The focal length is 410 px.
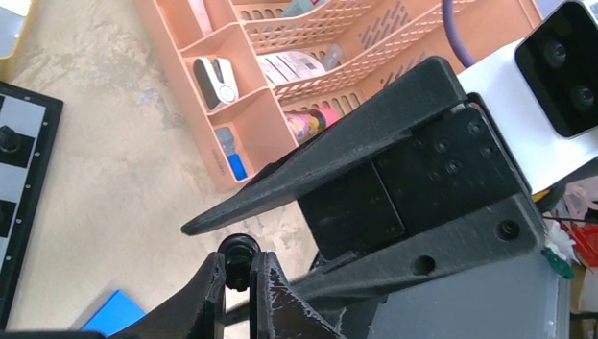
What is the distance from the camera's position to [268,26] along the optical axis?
20.00 inches

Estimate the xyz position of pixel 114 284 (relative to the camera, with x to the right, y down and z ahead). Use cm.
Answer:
(-17.4, 10.9, 37.1)

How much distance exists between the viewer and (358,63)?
56.2cm

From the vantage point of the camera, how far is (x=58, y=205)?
1.196 ft

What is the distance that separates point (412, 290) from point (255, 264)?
1.769 ft

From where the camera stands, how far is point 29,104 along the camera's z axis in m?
0.364

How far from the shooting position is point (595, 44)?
0.141m

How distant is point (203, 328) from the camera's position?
0.077 metres

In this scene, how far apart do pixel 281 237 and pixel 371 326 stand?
171 millimetres

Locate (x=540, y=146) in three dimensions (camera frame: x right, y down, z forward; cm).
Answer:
(9.5, -0.9, 17.0)

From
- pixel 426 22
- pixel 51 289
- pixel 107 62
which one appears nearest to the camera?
pixel 51 289

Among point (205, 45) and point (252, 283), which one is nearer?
point (252, 283)

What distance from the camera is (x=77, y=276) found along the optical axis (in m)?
0.355

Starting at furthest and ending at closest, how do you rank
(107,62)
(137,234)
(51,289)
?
1. (107,62)
2. (137,234)
3. (51,289)

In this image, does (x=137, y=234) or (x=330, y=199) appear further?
(x=137, y=234)

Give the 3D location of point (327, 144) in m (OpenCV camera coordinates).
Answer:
(0.011, -0.010, 0.170)

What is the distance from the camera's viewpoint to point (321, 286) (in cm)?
15.7

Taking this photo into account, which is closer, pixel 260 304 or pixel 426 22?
pixel 260 304

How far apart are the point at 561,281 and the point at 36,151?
39.44 inches

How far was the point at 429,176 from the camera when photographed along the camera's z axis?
17.7 cm

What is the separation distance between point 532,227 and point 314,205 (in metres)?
0.096

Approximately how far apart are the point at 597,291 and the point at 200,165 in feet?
9.145
